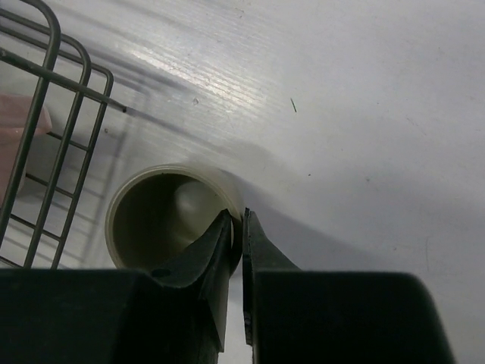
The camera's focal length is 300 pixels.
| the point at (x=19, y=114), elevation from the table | 0.06m. |
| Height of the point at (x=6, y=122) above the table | 0.07m. |
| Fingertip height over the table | 0.04m. |
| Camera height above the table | 0.18m. |
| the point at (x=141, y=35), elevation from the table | 0.00m. |
